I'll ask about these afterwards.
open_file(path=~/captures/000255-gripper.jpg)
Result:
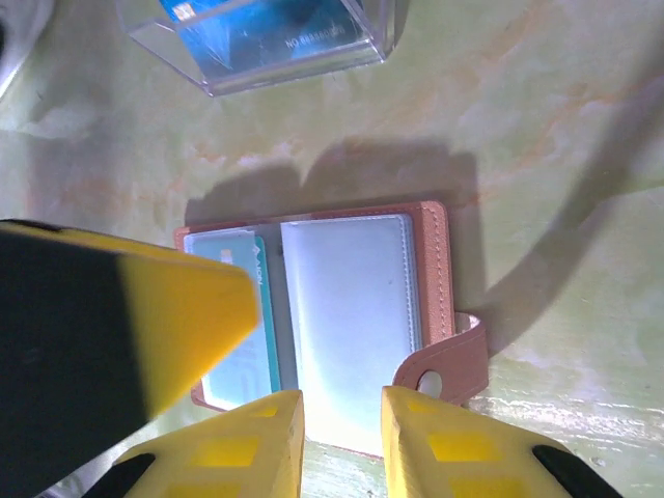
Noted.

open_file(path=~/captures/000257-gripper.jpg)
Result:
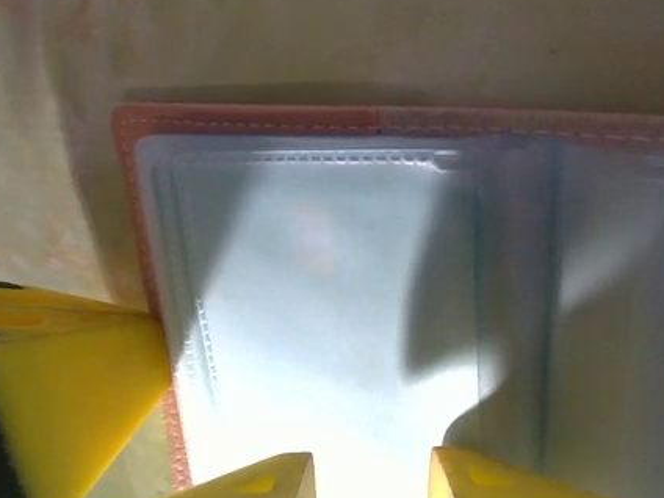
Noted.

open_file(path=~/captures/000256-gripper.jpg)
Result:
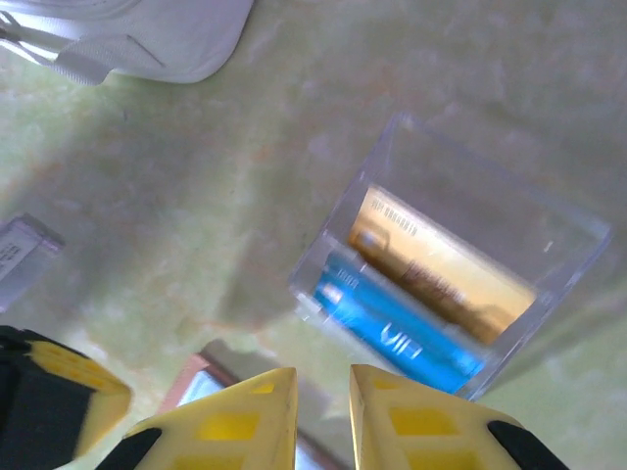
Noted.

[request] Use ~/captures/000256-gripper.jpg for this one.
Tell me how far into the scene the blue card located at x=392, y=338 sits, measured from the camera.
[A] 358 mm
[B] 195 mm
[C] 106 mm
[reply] [B]
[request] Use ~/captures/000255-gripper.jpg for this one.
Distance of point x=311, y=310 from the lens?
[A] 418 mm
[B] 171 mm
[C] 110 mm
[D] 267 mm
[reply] [B]
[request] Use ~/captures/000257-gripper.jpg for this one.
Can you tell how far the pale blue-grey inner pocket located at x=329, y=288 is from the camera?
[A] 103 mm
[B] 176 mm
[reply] [A]
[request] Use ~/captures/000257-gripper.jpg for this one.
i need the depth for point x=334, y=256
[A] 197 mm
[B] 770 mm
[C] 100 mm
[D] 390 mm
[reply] [C]
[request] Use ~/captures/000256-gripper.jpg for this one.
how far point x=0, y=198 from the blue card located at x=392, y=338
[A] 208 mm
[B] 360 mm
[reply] [B]
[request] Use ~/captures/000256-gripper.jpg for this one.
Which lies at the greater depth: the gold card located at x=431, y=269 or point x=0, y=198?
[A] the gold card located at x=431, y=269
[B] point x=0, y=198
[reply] [B]
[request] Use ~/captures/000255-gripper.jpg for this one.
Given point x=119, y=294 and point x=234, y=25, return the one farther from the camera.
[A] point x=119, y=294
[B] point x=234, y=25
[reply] [B]
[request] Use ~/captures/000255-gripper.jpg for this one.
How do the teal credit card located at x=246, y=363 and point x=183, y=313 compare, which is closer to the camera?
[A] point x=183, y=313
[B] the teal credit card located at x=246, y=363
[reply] [A]
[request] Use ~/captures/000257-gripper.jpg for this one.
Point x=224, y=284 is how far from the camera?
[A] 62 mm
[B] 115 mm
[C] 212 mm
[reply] [B]
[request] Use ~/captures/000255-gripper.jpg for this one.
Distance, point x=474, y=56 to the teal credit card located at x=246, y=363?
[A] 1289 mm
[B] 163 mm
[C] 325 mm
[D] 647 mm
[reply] [B]
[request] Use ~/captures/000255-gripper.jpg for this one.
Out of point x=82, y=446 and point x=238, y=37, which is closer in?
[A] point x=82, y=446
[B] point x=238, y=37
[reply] [A]
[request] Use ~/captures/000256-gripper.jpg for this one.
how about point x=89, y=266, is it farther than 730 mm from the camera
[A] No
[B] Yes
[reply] [A]
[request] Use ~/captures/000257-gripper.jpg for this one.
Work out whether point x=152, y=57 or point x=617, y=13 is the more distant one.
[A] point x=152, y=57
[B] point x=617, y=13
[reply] [A]
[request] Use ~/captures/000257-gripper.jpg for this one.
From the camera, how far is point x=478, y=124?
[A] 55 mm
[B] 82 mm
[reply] [B]
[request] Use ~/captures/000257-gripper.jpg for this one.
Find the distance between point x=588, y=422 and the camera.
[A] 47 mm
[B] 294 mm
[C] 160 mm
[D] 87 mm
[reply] [D]
